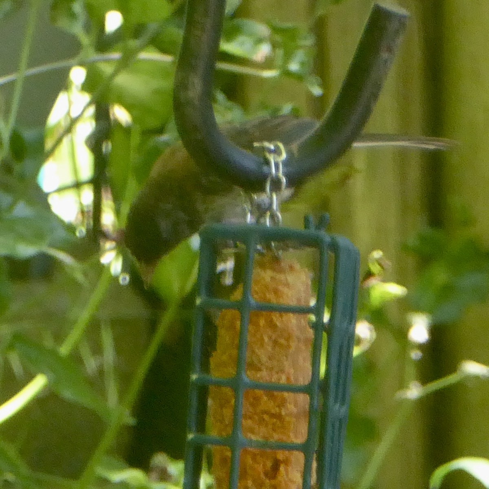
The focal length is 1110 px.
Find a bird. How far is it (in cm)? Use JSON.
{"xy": [208, 190], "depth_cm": 53.9}
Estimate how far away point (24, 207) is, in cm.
42.8
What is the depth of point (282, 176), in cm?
28.8
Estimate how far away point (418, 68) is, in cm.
48.9
